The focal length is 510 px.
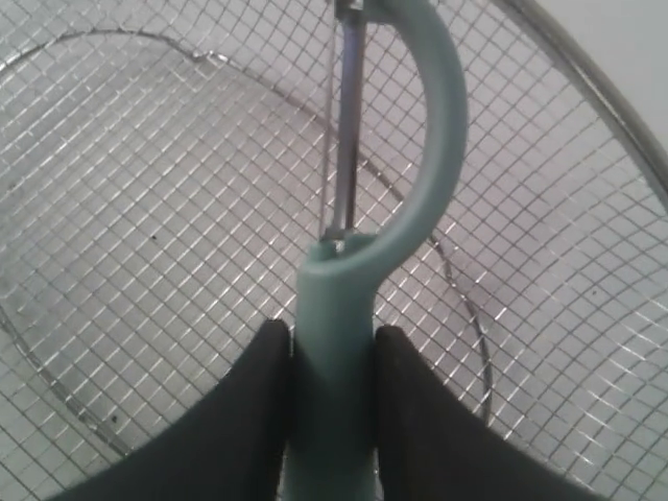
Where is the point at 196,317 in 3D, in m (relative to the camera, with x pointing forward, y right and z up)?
(0.180, -0.047, -0.031)

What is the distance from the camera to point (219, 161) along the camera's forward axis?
19.1 centimetres

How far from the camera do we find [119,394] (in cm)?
17.4

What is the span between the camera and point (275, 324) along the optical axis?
114 mm

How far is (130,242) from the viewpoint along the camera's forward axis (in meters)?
0.184

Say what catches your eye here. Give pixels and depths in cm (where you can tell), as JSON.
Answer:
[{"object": "peeler", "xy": [339, 303], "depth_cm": 9.8}, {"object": "basket mesh", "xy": [158, 230]}]

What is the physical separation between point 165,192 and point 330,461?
123 millimetres

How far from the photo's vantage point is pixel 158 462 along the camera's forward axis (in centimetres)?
6.5

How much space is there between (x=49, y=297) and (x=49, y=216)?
1.13 inches

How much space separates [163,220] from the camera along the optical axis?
18.6 centimetres

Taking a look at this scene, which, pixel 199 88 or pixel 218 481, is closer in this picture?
pixel 218 481

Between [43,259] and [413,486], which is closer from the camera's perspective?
[413,486]

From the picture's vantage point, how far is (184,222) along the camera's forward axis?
0.186m

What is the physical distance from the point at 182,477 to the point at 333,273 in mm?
46

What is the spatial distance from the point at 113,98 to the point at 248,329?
10.0 centimetres

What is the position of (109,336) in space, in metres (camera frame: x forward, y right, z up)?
(0.177, -0.076, -0.037)

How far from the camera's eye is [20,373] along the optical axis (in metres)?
0.172

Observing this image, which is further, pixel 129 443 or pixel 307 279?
pixel 129 443
